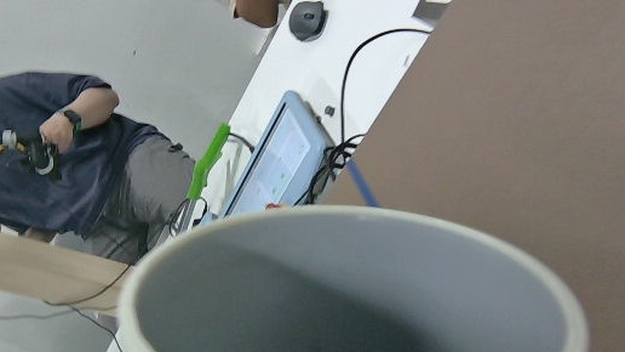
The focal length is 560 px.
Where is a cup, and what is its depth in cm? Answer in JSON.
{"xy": [332, 335], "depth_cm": 14.7}
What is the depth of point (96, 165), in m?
1.571
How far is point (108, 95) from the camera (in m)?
1.598
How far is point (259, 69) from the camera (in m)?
1.180
